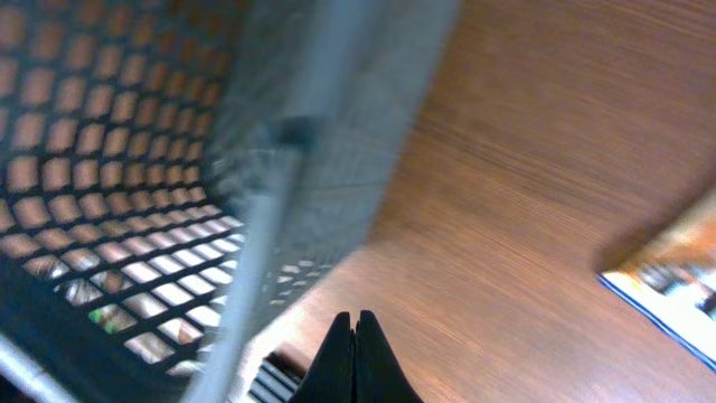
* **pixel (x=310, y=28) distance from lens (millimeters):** 399
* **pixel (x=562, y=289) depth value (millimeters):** 345
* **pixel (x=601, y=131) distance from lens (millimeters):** 329
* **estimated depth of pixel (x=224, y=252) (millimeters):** 356
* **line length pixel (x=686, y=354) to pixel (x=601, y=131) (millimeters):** 207
